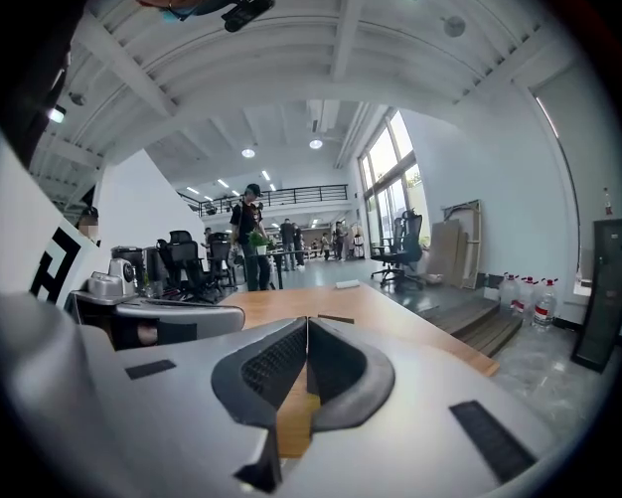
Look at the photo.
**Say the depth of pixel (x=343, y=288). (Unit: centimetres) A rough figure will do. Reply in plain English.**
The camera is separated from pixel (x=343, y=288) by 97 centimetres.

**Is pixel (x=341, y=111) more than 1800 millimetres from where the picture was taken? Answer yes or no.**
yes

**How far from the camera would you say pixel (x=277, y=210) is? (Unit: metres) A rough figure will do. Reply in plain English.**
Pixel (x=277, y=210) is at a depth of 5.76 metres.

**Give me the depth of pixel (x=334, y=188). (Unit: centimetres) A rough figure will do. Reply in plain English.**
Relative to the camera, pixel (x=334, y=188) sits at a depth of 595 centimetres.

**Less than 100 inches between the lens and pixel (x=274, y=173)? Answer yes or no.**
no

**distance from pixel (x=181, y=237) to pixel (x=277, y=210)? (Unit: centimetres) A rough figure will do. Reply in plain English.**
The segment joining pixel (x=181, y=237) and pixel (x=277, y=210) has a length of 454 centimetres.

